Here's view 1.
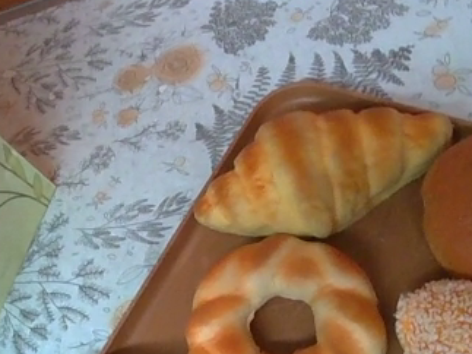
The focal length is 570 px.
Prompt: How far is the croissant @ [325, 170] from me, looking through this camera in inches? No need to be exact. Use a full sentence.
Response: From where the picture was taken, the croissant @ [325, 170] is about 12in away.

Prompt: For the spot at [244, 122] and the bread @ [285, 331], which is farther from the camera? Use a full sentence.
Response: Comparing how far the spot at [244, 122] and the bread @ [285, 331] are from the camera, the farther is the spot at [244, 122].

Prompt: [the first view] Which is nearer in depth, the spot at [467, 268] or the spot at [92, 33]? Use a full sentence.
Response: Of the two, the spot at [467, 268] and the spot at [92, 33], the one nearest the camera is the spot at [467, 268].

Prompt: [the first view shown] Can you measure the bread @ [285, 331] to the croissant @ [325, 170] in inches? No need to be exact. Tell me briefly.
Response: Straight-line distance, the bread @ [285, 331] to the croissant @ [325, 170]: 4in.

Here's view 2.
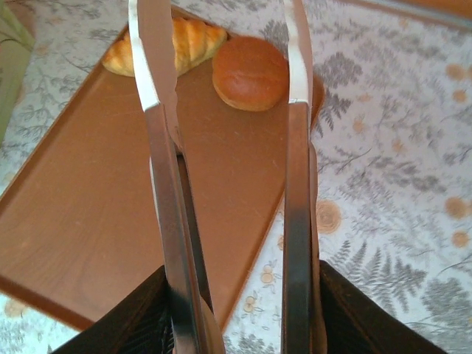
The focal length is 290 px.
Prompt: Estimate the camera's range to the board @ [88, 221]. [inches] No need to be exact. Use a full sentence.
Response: The picture puts the board @ [88, 221] at a depth of 12in.

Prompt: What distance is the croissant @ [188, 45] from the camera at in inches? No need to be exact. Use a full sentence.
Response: Along the camera's viewing axis, the croissant @ [188, 45] is 13in out.

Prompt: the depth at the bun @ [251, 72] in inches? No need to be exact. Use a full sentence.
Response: The depth of the bun @ [251, 72] is 13in.

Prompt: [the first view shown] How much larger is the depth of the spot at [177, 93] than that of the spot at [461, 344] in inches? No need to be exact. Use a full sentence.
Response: Depth-wise, the spot at [177, 93] exceeds the spot at [461, 344] by 7in.

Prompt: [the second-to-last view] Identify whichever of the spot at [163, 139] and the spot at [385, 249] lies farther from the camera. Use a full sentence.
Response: Comparing the spot at [385, 249] and the spot at [163, 139], the more distant object is the spot at [163, 139].

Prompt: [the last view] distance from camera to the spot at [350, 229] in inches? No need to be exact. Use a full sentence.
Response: From the lens, the spot at [350, 229] is about 13in away.

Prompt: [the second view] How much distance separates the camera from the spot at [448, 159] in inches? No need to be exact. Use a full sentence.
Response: The distance from the camera to the spot at [448, 159] is 15in.

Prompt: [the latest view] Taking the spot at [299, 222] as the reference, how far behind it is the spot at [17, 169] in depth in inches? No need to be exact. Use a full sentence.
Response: Compared with the spot at [299, 222], the spot at [17, 169] is farther from the lens by 9in.

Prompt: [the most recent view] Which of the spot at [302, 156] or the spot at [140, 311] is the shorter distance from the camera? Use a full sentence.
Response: Of the spot at [302, 156] and the spot at [140, 311], the one in front from the camera's view is the spot at [140, 311].

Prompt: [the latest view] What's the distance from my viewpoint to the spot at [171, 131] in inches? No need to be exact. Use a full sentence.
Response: Looking through the camera, the spot at [171, 131] is about 4in away.

